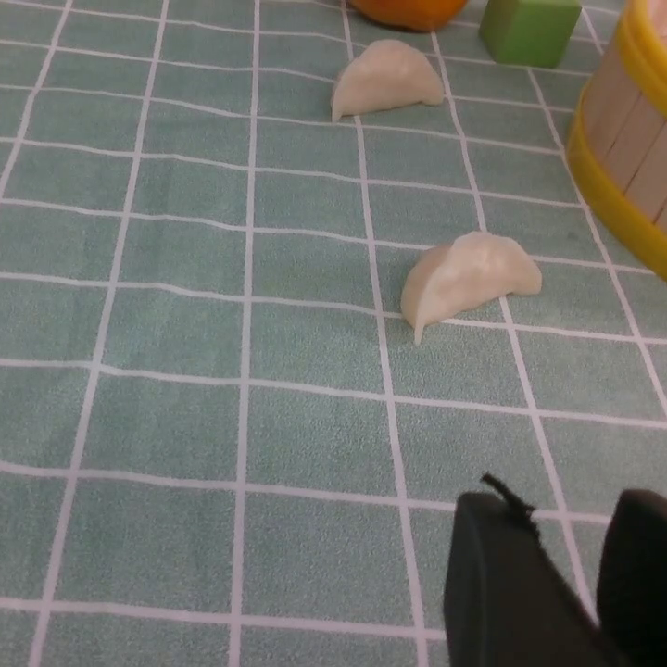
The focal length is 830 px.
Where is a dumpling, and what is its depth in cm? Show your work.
Location: (390, 80)
Edge pixels: (377, 41), (388, 109)
Size in the image = √((388 − 377)² + (109 − 41)²) = 69 px
True size ≈ 3.2 cm
Distance from the camera = focal length × true size ÷ size in the image = 830 × 3.2 ÷ 69 = 38.5 cm
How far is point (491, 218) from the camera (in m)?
0.354
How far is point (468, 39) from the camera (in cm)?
46.9
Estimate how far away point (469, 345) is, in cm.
29.9
